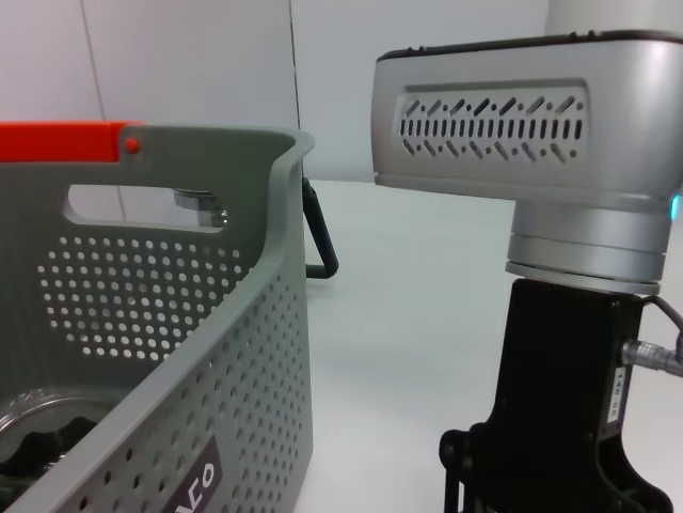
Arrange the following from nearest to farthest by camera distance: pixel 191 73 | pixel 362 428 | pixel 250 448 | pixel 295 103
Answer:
1. pixel 250 448
2. pixel 362 428
3. pixel 191 73
4. pixel 295 103

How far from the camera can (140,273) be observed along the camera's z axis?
0.415 meters

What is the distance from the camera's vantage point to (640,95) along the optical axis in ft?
0.611

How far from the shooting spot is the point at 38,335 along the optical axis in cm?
44.5

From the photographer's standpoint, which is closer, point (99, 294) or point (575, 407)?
point (575, 407)

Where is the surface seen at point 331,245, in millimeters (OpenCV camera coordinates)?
(-2, -14, 573)

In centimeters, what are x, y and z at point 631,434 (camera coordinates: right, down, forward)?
(18.0, 10.5, 39.8)

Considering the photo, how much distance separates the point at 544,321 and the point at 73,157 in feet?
0.980

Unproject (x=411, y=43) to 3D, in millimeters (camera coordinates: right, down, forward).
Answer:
(100, -281, 845)

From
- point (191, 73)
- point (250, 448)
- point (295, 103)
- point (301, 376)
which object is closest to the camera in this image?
point (250, 448)

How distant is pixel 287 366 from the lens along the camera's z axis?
31.8 cm

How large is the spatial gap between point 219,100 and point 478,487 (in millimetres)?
576

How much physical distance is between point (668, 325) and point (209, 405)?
413mm

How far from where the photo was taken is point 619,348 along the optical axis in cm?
21.1

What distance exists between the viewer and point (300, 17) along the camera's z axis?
0.863m

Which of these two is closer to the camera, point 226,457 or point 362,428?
point 226,457

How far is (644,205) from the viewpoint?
0.199m

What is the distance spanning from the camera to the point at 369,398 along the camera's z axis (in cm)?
44.3

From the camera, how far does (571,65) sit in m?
0.194

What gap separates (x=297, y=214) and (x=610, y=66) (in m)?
0.161

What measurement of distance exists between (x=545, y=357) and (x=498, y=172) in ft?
0.216

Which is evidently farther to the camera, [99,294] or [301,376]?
[99,294]

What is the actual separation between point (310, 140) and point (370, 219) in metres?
0.450
